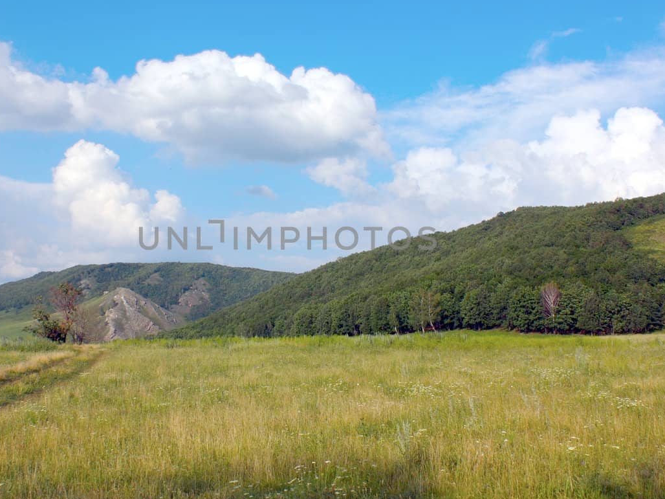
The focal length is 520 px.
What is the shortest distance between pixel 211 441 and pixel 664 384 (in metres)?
11.0

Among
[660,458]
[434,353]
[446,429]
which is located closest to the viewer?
[660,458]

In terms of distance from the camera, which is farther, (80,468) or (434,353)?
(434,353)

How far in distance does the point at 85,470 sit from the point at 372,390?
8343 mm

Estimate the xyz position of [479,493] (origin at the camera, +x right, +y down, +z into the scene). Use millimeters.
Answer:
(1564, 2654, 5903)

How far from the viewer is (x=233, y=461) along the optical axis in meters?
7.18

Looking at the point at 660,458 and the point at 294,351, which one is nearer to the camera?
the point at 660,458

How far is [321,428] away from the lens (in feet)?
29.9

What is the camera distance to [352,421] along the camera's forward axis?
9.63 metres

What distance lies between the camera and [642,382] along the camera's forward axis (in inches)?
534

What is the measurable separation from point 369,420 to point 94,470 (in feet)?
16.0

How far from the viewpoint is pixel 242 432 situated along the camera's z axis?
861 cm

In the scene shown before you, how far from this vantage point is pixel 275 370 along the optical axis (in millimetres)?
20630

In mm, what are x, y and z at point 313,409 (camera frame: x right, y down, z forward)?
(-445, 3420, 11210)

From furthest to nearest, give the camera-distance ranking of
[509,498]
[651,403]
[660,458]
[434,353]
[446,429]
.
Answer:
[434,353]
[651,403]
[446,429]
[660,458]
[509,498]

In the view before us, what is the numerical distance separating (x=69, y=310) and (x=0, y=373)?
34.6 m

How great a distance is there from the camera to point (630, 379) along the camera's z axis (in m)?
14.5

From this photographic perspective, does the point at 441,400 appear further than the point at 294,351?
No

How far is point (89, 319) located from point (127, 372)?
5015 cm

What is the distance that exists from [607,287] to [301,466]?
81.5 meters

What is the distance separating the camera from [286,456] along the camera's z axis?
7338mm

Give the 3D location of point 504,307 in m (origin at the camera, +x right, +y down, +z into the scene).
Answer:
(24.89, 8.58, 79.24)

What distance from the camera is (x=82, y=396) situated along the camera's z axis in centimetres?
1418
